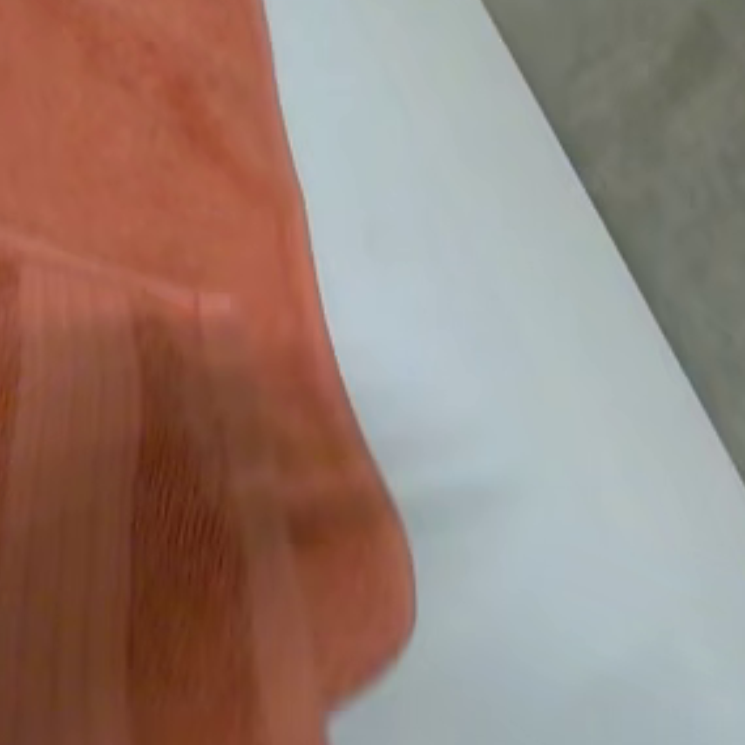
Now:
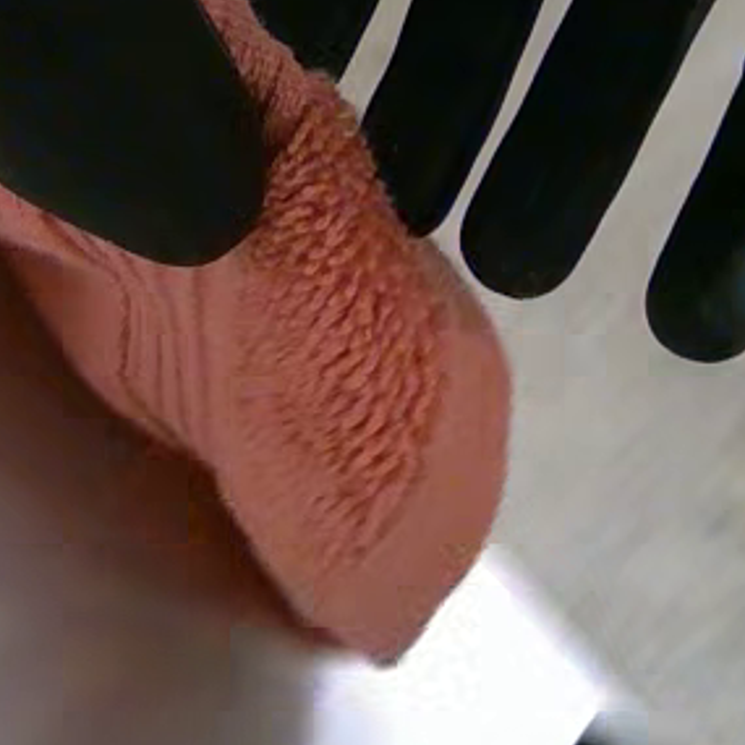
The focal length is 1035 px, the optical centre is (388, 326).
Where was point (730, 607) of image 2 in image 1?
out of view
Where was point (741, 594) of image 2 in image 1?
out of view
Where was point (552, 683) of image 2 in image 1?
out of view
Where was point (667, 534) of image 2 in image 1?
out of view
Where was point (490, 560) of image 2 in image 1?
out of view
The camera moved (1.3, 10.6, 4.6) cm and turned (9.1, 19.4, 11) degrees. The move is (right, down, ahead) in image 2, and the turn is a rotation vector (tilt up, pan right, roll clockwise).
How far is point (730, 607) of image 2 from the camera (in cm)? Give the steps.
In image 1: out of view, so can't triangulate
Estimated depth ≈ 53.1 cm
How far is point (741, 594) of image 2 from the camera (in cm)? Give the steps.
In image 1: out of view, so can't triangulate
Estimated depth ≈ 52.9 cm
